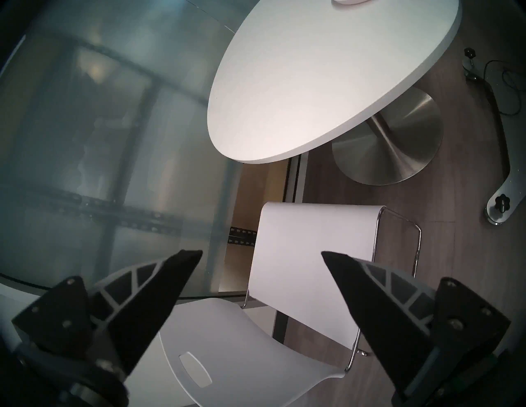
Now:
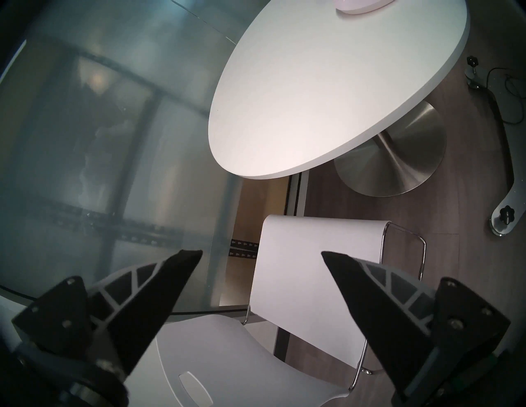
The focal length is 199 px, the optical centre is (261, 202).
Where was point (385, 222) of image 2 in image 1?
[379, 207]
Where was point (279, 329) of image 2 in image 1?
[277, 312]
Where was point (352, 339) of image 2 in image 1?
[348, 323]
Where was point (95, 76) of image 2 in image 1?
[94, 65]
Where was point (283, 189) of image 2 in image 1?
[281, 178]
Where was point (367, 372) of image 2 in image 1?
[363, 353]
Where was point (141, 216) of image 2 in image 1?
[141, 204]
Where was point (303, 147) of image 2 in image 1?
[300, 131]
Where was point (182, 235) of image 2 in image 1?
[182, 223]
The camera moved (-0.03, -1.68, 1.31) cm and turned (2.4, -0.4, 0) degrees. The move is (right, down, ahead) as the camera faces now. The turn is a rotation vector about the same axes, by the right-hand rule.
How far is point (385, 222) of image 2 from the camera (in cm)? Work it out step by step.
Match in image 1: (379, 207)
Lens distortion: small
With the camera's turn undone = (379, 207) rotated by (-2.4, 0.4, 0) degrees = (381, 215)
Disparity in y = 215 − 222 = -7 px, too small to triangulate
Estimated depth ≈ 49.6 cm
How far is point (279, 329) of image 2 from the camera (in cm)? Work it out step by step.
Match in image 1: (277, 312)
Lens distortion: too large to triangulate
Estimated depth ≈ 104.5 cm
